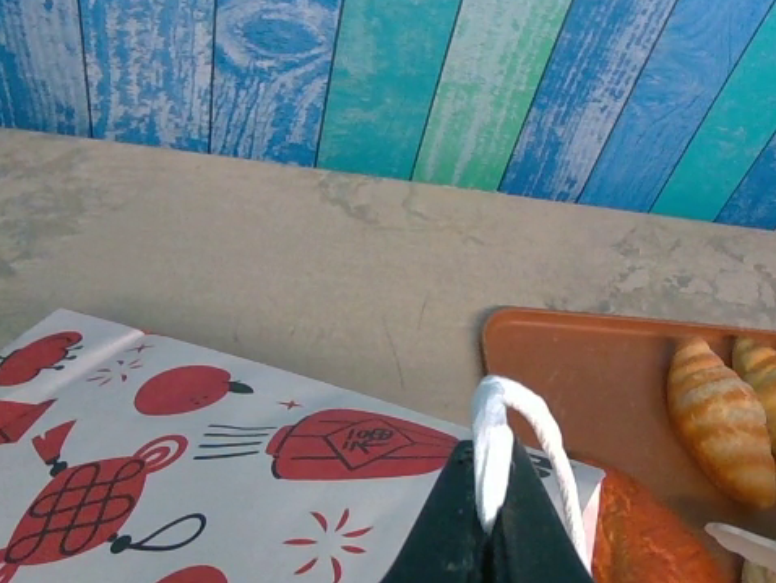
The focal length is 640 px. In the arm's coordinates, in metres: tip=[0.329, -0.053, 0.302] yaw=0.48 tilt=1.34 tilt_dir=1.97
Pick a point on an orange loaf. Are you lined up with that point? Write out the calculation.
Orange loaf: at (659, 562)
Spot straight below the gripper: below the picture
Offset right in the picture ≈ 0.177 m
Offset up in the picture ≈ 0.105 m
Picture right, in the arm's axes = (cos(yaw), sin(yaw)) = (cos(0.48), sin(0.48)) = (0.887, 0.462)
Picture up, in the arm's axes = (-sin(yaw), cos(yaw)) = (-0.462, 0.887)
Move = offset right × picture right + offset up × picture up = 0.177 × (0.887, 0.462) + 0.105 × (-0.462, 0.887) = (0.108, 0.175) m
Goal = tip + move = (0.329, -0.053) + (0.108, 0.175) = (0.437, 0.122) m
Length of the move = √(0.108² + 0.175²) = 0.206 m
Lined up (within 0.02 m)? 0.206 ≥ 0.02, so no
